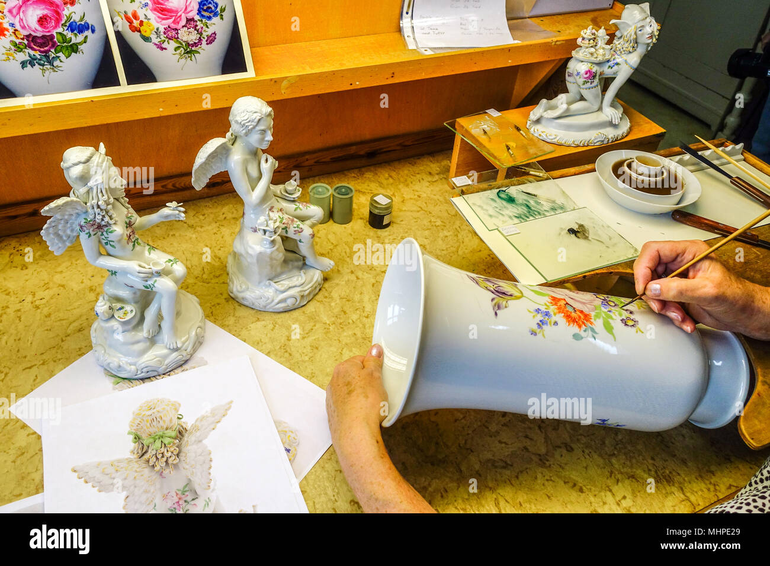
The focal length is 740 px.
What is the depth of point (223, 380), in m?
0.793
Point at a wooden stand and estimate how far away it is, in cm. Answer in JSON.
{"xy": [561, 153], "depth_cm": 100.8}
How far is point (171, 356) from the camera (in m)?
0.796
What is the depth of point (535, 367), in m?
0.641
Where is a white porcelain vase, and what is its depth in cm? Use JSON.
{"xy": [545, 353], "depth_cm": 63.7}
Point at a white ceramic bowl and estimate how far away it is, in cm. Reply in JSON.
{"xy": [635, 195], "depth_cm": 87.8}
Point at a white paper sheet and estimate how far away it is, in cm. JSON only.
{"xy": [213, 350], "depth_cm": 83.4}
